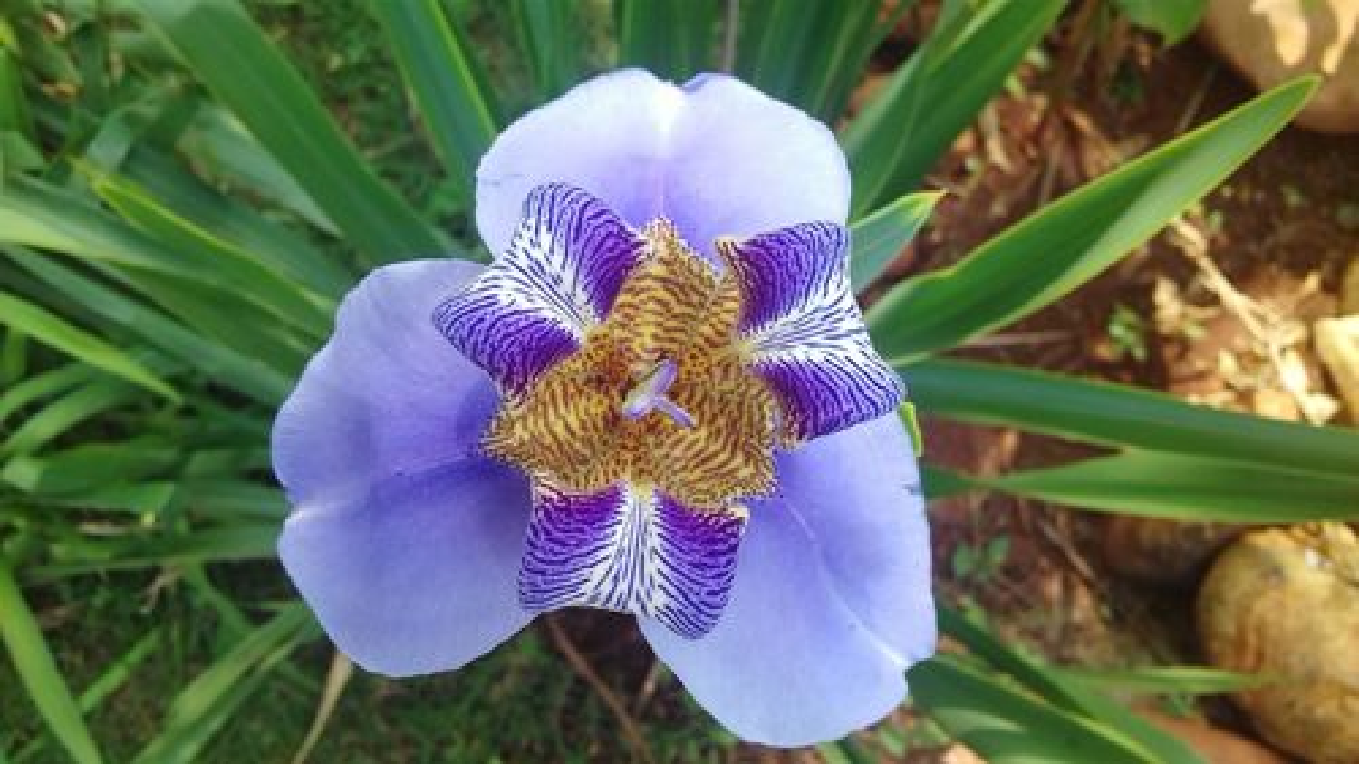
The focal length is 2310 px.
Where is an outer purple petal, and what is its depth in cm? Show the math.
Location: (398, 485)
Edges: (376, 273), (419, 670)
Apparent size = sqrt((419 - 376)^2 + (670 - 273)^2) = 399 px
Physical size: about 5.8 cm
Depth = focal length * physical size / apparent size = 2310 * 5.8 / 399 = 33.6 cm
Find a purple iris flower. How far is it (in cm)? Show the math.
Location: (626, 420)
Edges: (332, 338), (920, 507)
Apparent size = sqrt((920 - 332)^2 + (507 - 338)^2) = 612 px
Physical size: about 8.8 cm
Depth = focal length * physical size / apparent size = 2310 * 8.8 / 612 = 33.2 cm
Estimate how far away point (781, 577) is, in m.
0.34
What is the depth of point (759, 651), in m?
0.34
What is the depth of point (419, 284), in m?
0.33
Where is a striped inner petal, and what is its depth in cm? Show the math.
Location: (631, 556)
Edges: (525, 545), (735, 566)
Apparent size = sqrt((735 - 525)^2 + (566 - 545)^2) = 211 px
Physical size: about 2.9 cm
Depth = focal length * physical size / apparent size = 2310 * 2.9 / 211 = 31.7 cm
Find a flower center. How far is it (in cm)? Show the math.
Location: (650, 392)
Edges: (536, 479), (737, 314)
Apparent size = sqrt((737 - 536)^2 + (479 - 314)^2) = 260 px
Physical size: about 3.7 cm
Depth = focal length * physical size / apparent size = 2310 * 3.7 / 260 = 32.9 cm
